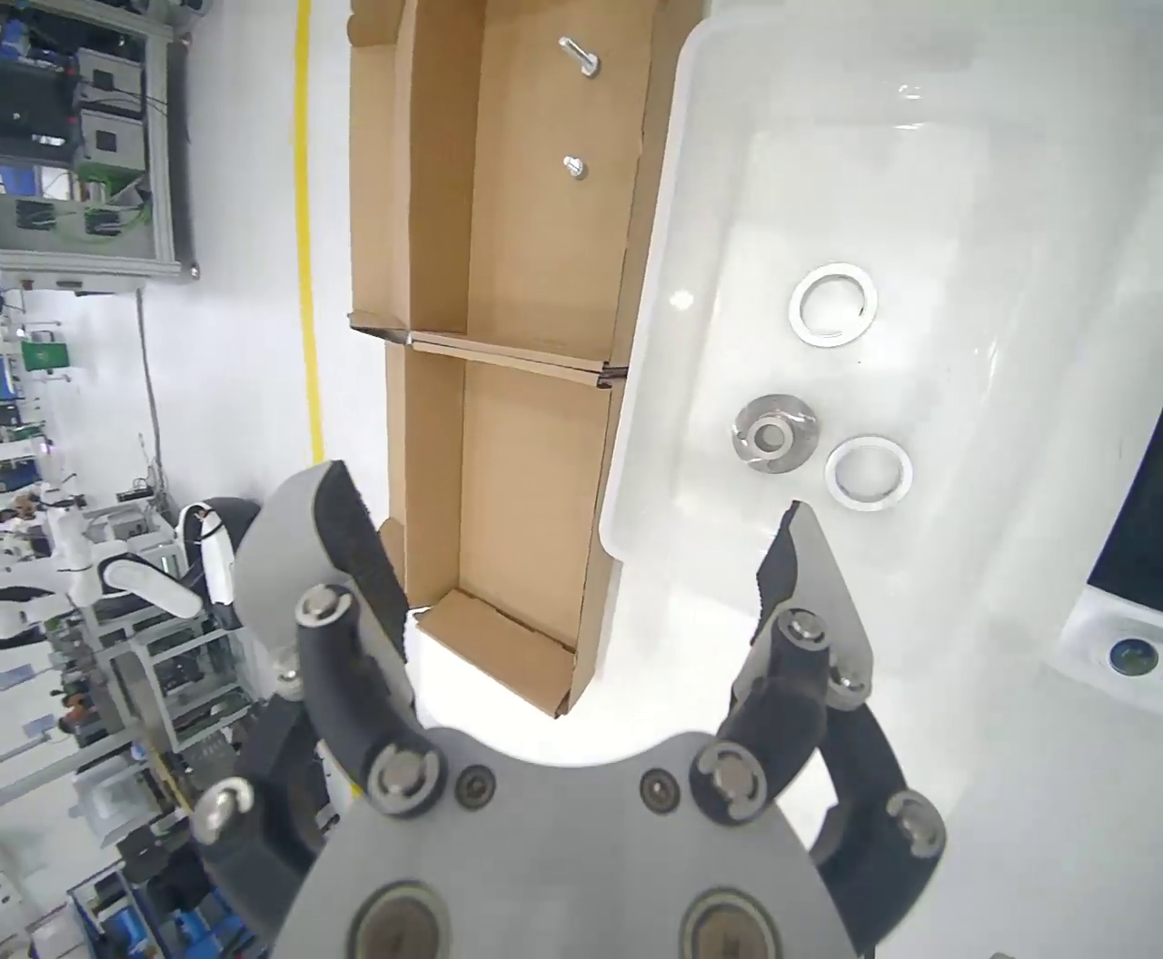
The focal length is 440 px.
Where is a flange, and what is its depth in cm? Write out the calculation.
Location: (772, 437)
Edges: (775, 394), (775, 473)
Size in pixels = 473 - 394 = 79 px
Real size ≈ 5.4 cm
Distance = focal length × real size / size in pixels = 440 × 5.4 / 79 = 30.1 cm
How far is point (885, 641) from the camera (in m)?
0.298
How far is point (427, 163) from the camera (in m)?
0.362
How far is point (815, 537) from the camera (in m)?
0.104
